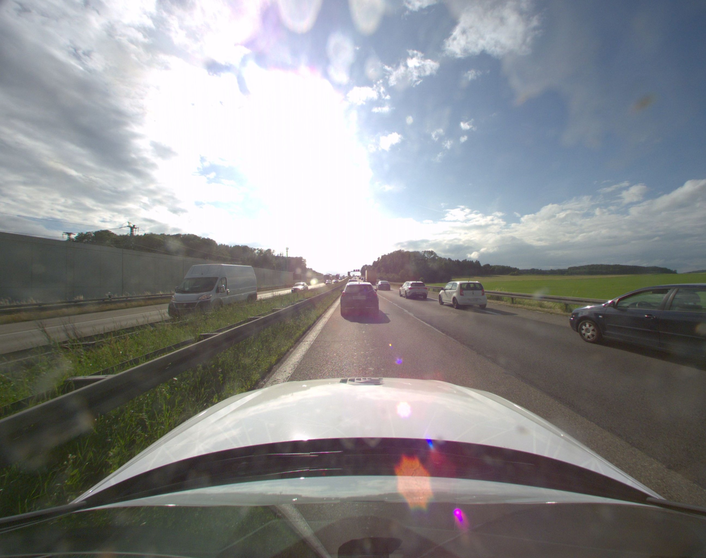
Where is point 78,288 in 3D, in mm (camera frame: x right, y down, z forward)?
(-25209, 1023, 23833)

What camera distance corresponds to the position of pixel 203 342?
360 cm

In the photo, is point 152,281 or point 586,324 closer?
point 586,324

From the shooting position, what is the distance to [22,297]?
64.9 ft

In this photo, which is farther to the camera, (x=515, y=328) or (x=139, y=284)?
(x=139, y=284)

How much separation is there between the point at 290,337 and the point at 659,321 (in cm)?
763

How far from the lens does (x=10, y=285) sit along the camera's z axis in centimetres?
1909

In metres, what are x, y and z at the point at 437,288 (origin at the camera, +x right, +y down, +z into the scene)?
(8.93, 1.18, 29.88)

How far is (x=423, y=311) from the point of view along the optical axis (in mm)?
12670

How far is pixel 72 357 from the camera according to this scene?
374cm

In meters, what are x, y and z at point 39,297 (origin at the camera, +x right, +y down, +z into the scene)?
(-25.15, 1.53, 20.86)

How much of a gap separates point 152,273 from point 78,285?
881 cm

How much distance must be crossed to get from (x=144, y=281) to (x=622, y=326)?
132 ft

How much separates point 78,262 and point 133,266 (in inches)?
233

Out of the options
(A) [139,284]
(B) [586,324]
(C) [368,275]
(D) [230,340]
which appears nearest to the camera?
(D) [230,340]

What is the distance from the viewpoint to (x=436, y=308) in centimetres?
1417

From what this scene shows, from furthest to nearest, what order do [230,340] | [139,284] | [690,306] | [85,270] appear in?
[139,284], [85,270], [690,306], [230,340]

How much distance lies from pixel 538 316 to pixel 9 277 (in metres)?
33.6

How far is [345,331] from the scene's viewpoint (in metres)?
8.05

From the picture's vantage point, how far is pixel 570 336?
6917 millimetres

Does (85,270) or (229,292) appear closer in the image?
(229,292)

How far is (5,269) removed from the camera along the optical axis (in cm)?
1886

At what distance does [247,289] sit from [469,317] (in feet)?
41.7
